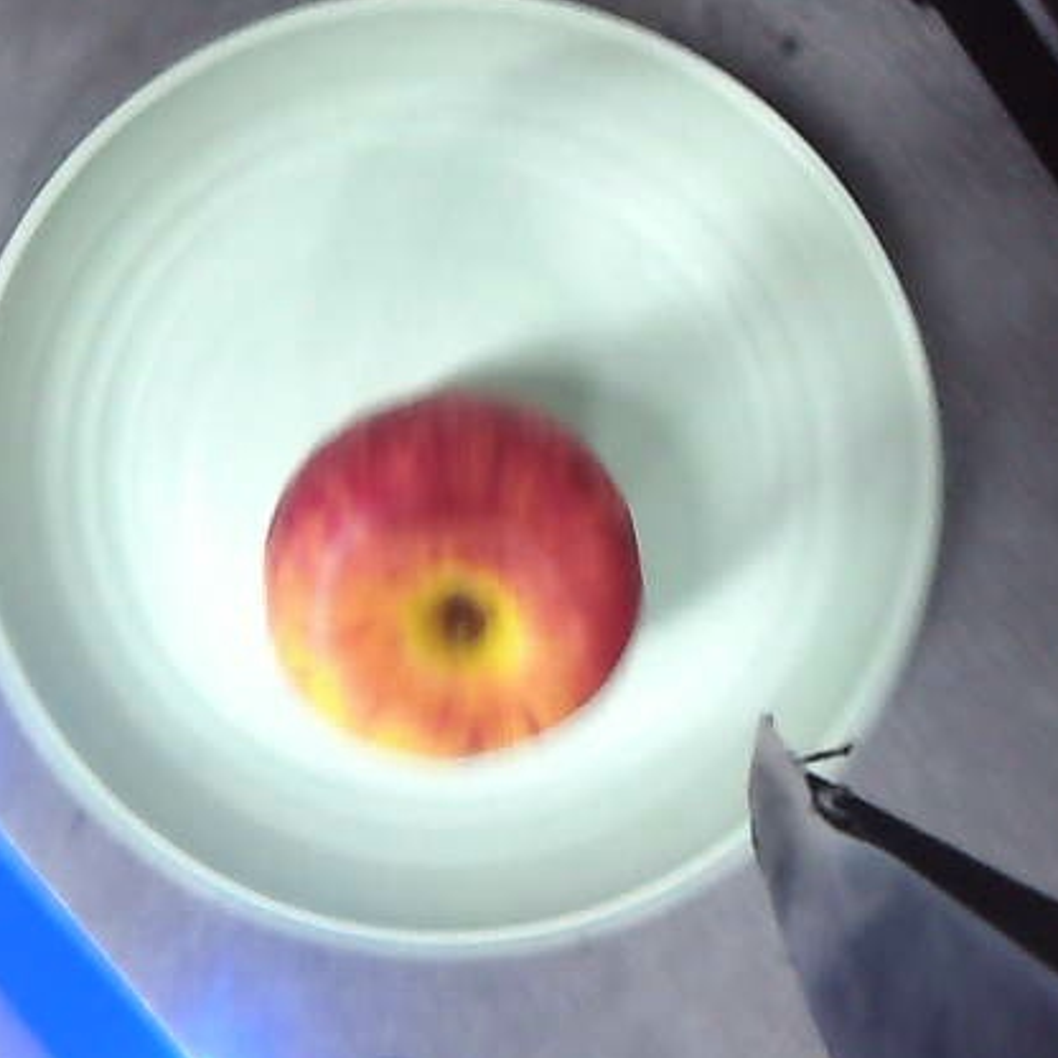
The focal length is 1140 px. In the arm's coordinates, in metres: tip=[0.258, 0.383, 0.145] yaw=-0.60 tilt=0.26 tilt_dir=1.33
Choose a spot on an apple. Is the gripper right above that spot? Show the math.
Apple: at (453, 588)
Spot straight below the gripper: (410, 658)
Error right in the picture ~ 0.008 m
Error up in the picture ~ 0.013 m
Picture right, in the arm's axes = (cos(yaw), sin(yaw)) = (cos(-0.60), sin(-0.60)) = (0.825, -0.565)
Picture up, in the arm's axes = (-sin(yaw), cos(yaw)) = (0.565, 0.825)
Move = error right * picture right + error up * picture up = 0.008 * (0.825, -0.565) + 0.013 * (0.565, 0.825) = (0.014, 0.006) m
Target = tip + move = (0.258, 0.383) + (0.014, 0.006) = (0.272, 0.389) m
Distance to move = sqrt(0.014**2 + 0.006**2) = 0.015 m
Lined up (within 0.02 m)? 0.015 < 0.02, so yes
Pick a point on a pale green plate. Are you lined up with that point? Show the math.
Pale green plate: at (382, 197)
Spot straight below the gripper: (410, 658)
Error right in the picture ~ -0.009 m
Error up in the picture ~ 0.088 m
Picture right, in the arm's axes = (cos(yaw), sin(yaw)) = (cos(-0.60), sin(-0.60)) = (0.825, -0.565)
Picture up, in the arm's axes = (-sin(yaw), cos(yaw)) = (0.565, 0.825)
Move = error right * picture right + error up * picture up = -0.009 * (0.825, -0.565) + 0.088 * (0.565, 0.825) = (0.042, 0.078) m
Target = tip + move = (0.258, 0.383) + (0.042, 0.078) = (0.300, 0.461) m
Distance to move = sqrt(0.042**2 + 0.078**2) = 0.089 m
Lined up (within 0.02 m)? 0.089 >= 0.02, so no
